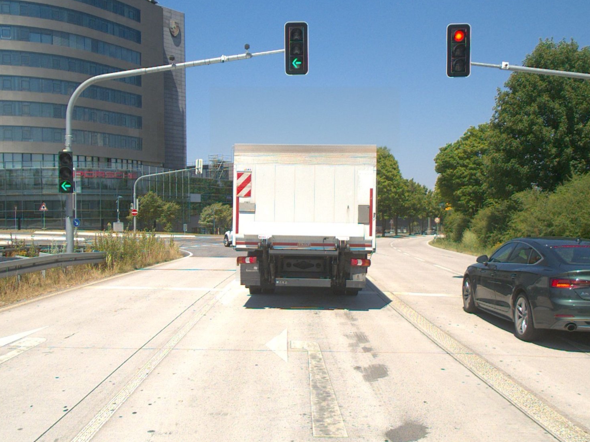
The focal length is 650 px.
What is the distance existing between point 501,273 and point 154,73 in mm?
11729

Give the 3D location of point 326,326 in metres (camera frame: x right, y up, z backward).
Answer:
(0.47, -1.53, -9.84)

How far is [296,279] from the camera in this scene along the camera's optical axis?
38.3 feet

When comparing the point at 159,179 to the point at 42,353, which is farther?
the point at 159,179

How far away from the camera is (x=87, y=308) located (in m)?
11.4

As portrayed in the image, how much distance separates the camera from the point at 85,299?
12.7m

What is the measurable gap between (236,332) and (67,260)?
8.65 metres

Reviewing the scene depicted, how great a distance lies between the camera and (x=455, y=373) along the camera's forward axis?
6.75 m

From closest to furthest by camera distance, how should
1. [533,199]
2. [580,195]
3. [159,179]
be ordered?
[580,195]
[533,199]
[159,179]

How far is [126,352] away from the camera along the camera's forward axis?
766 cm

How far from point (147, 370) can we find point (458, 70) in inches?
536

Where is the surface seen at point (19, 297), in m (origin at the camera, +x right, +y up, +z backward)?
(-5.41, -1.43, -12.63)

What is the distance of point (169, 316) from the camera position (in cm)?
1058

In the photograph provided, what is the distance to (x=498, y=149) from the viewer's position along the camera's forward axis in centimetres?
4526

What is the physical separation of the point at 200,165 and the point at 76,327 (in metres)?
51.7

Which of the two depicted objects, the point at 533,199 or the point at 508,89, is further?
the point at 508,89

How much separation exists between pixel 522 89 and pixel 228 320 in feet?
125

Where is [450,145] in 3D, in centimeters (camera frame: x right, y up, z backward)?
(1595, 740, -6665)

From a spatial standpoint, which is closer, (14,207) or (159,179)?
(159,179)

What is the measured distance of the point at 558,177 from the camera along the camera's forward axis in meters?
44.4

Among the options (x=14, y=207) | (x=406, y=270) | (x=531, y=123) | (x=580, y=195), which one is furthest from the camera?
(x=14, y=207)

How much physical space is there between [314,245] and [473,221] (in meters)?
46.7

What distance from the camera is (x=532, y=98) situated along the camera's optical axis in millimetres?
42636
